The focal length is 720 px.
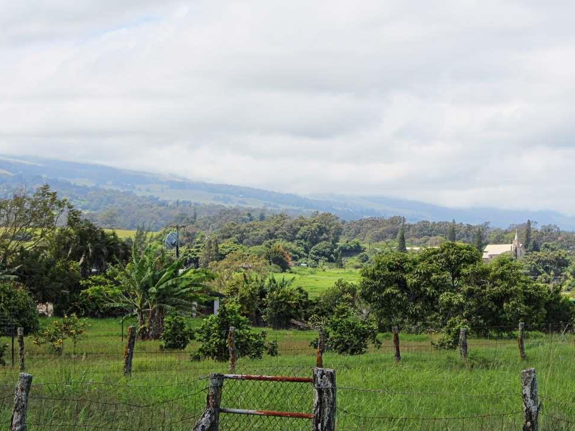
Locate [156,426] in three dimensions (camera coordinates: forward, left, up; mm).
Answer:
(8669, 1573, -2541)

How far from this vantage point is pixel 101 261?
50.1 metres

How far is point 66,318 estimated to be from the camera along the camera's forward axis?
2407cm

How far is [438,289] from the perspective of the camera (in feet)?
109

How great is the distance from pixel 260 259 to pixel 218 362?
50504 mm

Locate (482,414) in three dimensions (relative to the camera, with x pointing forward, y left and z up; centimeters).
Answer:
(1099, -302, -309)

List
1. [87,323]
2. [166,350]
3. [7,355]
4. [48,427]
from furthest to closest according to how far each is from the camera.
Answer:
[87,323], [166,350], [7,355], [48,427]

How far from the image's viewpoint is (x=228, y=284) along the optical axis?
155 feet

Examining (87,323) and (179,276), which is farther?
(87,323)

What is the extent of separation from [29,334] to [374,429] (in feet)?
73.4

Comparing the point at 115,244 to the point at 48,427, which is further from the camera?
the point at 115,244

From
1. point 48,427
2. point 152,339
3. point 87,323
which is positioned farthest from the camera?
point 87,323

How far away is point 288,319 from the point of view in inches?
1591

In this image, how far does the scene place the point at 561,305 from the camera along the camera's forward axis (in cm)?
3881

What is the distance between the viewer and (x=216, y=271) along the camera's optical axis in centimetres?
6563

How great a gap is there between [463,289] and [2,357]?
21.1 meters

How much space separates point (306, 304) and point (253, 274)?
21606mm

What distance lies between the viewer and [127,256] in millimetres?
51510

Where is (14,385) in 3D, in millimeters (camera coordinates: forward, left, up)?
(11803, 4433, -2761)

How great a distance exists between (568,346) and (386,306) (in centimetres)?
1242

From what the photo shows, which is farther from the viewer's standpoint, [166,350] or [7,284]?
[7,284]

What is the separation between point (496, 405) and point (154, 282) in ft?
68.7

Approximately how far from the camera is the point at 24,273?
42.4 m
